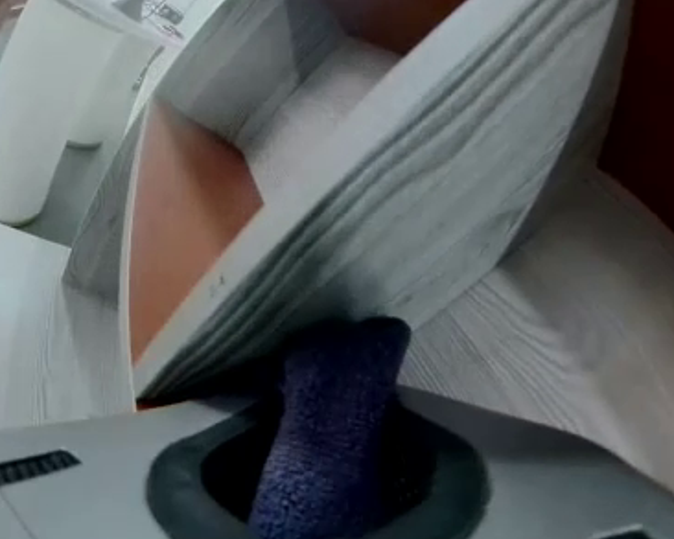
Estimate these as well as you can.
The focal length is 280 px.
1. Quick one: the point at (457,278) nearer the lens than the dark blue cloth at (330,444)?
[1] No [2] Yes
[1] No
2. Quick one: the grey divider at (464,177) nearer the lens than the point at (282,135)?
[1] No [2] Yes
[2] Yes
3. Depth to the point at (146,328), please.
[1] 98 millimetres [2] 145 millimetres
[1] 98 millimetres
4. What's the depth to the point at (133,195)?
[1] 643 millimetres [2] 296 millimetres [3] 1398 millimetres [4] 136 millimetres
[4] 136 millimetres
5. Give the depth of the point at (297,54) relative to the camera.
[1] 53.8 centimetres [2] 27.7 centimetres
[2] 27.7 centimetres
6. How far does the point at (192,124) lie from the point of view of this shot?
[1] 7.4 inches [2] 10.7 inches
[2] 10.7 inches
